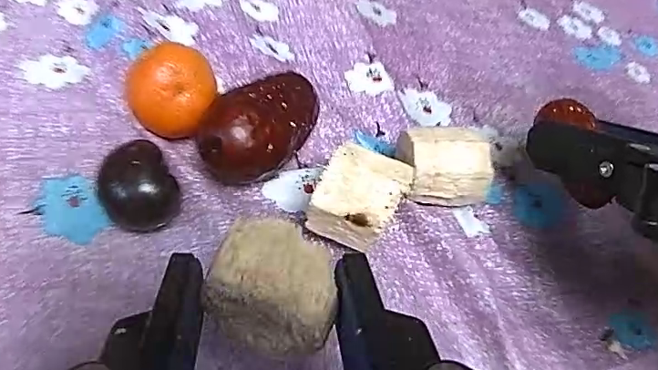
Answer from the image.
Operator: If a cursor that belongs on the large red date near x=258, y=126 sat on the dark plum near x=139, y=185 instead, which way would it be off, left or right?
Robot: Left.
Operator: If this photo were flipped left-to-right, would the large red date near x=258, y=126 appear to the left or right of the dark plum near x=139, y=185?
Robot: Left.
